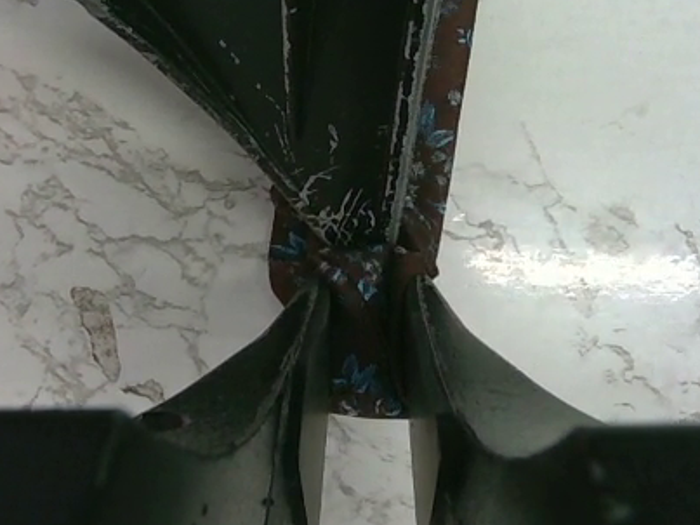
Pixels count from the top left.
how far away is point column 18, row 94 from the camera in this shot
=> ~16.8 cm
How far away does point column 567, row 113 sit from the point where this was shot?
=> ~16.3 cm
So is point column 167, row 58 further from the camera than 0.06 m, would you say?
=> yes
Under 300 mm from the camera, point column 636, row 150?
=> yes
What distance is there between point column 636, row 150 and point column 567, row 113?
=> ~2.0 cm
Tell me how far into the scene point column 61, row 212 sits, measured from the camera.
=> ~17.6 cm
